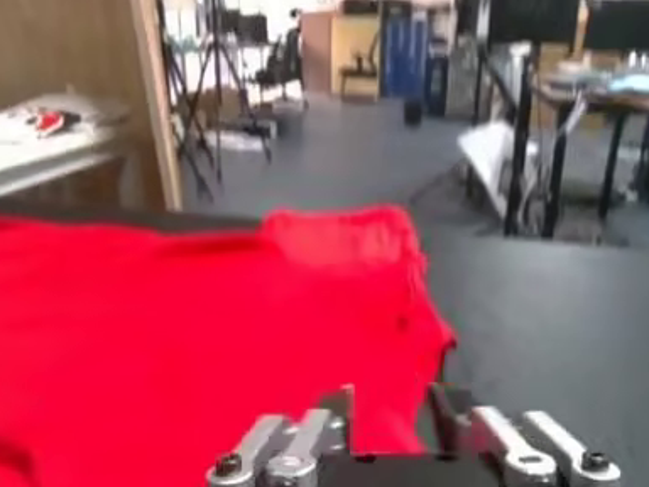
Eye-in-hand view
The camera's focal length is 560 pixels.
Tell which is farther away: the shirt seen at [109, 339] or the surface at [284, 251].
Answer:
the surface at [284, 251]
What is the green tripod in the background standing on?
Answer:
The tripod is black, not green; it's on the floor.
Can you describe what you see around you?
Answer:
A piece of bright fabric is spread out in front of my gripper, on a dark surface. Beyond it is a cluttered workspace with a grey floor, a tripod, an office chair, desks and monitors. There is a wooden panel on the left, and the view is rather blurry.
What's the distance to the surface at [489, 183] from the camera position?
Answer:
around 2.97 m
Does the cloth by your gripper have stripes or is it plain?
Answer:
It looks plain, with no stripes.
